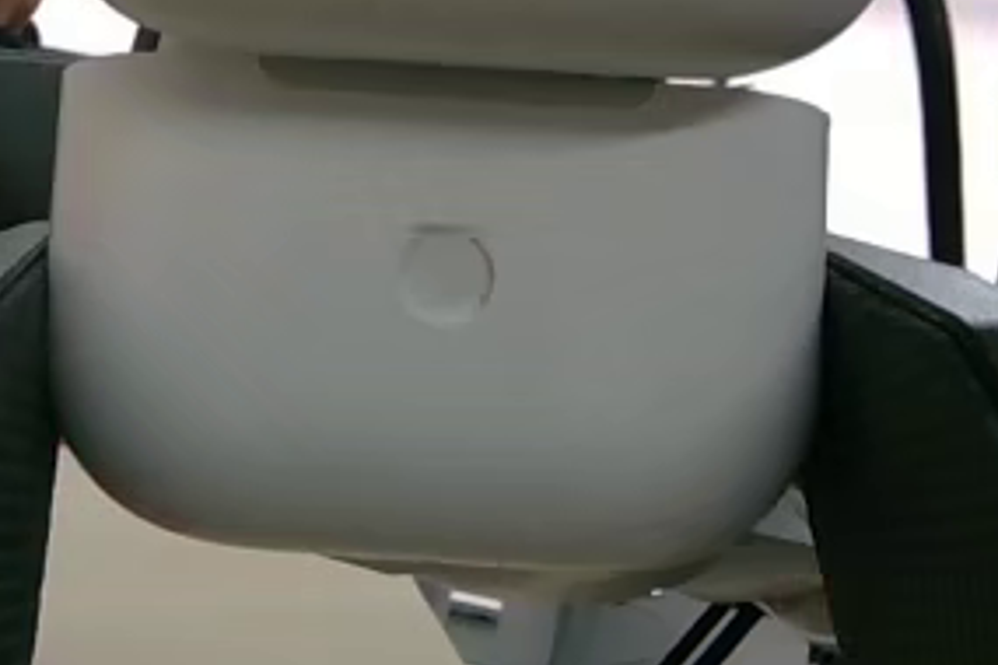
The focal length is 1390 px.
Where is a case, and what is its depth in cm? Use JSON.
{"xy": [442, 260], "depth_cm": 8.8}
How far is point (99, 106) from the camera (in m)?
0.090
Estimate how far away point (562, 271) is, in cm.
8.7
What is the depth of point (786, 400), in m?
0.087
